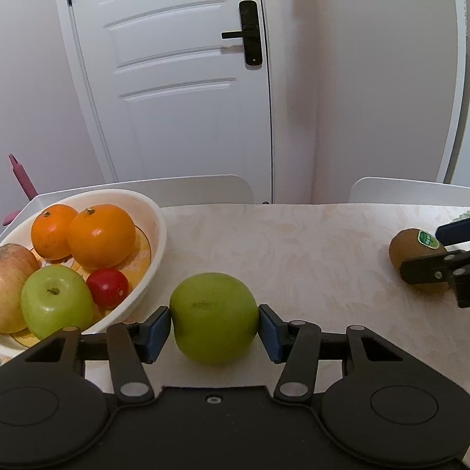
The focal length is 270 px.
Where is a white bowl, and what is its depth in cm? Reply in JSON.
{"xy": [146, 214], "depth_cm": 24.5}
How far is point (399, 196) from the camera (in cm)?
24.2
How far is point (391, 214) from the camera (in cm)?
24.3
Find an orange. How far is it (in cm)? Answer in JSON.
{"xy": [102, 232], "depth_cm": 19.8}
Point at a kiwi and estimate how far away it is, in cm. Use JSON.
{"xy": [405, 245], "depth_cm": 17.3}
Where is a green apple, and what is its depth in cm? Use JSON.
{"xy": [214, 310], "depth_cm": 13.0}
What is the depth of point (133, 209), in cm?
25.9
